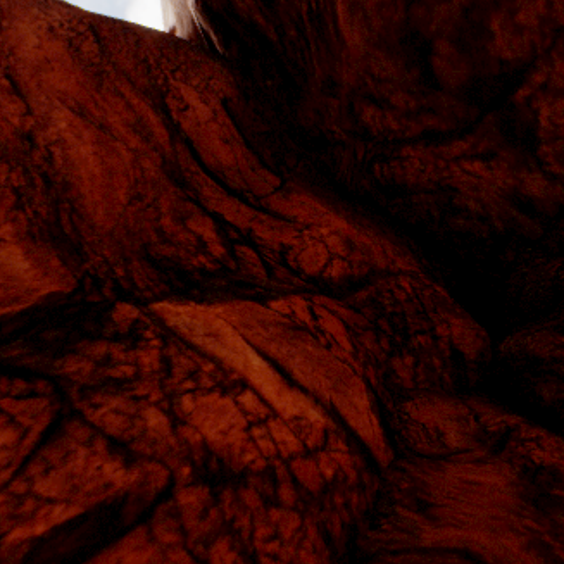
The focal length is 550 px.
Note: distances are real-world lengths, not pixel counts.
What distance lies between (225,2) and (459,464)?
32.1 feet

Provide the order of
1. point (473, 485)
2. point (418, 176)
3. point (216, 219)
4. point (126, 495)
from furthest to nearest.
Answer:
point (418, 176)
point (216, 219)
point (473, 485)
point (126, 495)

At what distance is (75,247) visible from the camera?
6.47 meters

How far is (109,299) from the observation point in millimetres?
5819

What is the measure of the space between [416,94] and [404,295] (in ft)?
11.5

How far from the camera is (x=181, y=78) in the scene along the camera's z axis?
1018cm

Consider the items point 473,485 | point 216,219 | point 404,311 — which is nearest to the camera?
point 473,485

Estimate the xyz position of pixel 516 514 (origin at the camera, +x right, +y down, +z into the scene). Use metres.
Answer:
(2.07, 2.05, 4.56)

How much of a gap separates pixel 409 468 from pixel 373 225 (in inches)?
231

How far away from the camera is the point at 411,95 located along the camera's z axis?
946 cm

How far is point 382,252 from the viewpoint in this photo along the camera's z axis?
30.7 feet

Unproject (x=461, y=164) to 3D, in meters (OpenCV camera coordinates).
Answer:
(3.23, -2.08, 9.64)

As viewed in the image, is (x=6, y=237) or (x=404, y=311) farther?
(x=404, y=311)

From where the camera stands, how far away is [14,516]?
3947 mm

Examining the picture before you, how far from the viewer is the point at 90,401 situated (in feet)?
15.7

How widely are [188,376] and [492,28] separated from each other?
6780 millimetres

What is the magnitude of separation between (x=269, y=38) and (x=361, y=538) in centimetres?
947

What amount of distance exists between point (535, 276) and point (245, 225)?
15.7ft

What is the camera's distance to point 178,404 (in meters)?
4.99

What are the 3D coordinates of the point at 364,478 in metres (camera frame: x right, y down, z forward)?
(0.86, 2.01, 5.49)

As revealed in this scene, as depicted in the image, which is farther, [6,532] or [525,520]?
[525,520]

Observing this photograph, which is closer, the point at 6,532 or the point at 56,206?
the point at 6,532

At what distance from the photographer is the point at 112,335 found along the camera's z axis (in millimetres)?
5410
